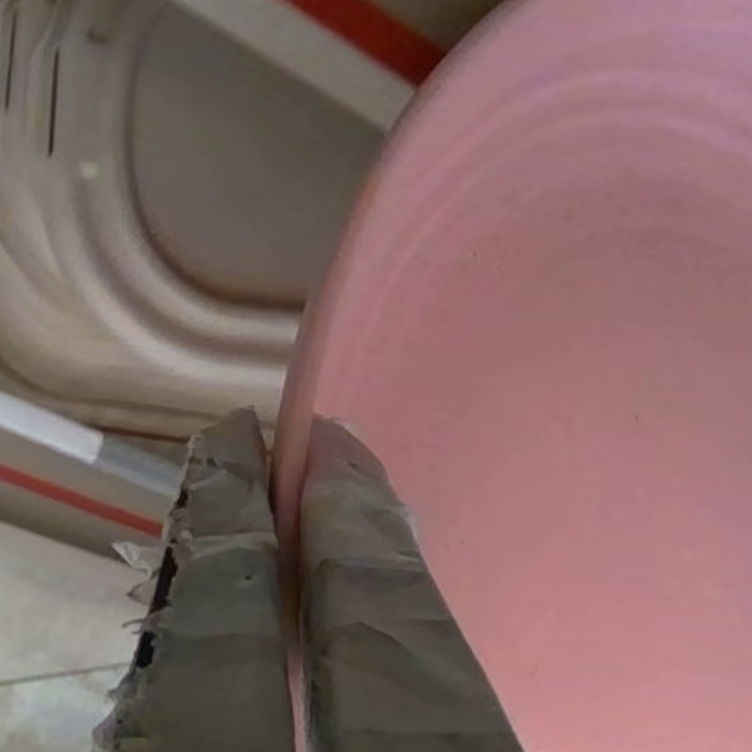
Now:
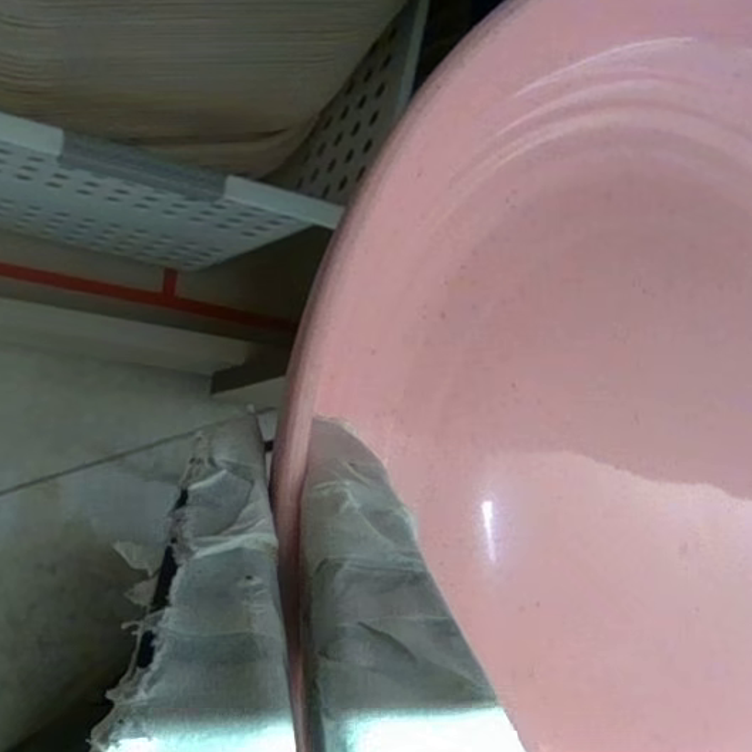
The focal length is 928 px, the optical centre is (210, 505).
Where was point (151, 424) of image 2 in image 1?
[125, 642]
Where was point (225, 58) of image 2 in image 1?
hidden
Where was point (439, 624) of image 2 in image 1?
on the gripper
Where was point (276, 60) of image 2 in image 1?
hidden
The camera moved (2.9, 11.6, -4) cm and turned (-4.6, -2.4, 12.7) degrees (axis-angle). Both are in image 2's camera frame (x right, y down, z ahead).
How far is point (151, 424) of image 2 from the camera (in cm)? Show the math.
In image 1: (125, 642)
Lens distortion: small
Corrected for the turn = (125, 642) rotated by (4.6, 2.4, -12.7) degrees = (188, 578)
Disparity in y = 578 - 424 = 154 px
Pixels from centre = 578 - 505 = 73 px
Depth = (focal length * move down - pixels from centre * move ahead) / disparity = (928 * 11.6 - 73 * (-4)) / 154 = (10764.8 - (-292)) / 154 = 11056.8 / 154 = 71.8 cm
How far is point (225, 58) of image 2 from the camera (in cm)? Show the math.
In image 1: hidden, so can't triangulate
Depth by eye ~ 40.3 cm
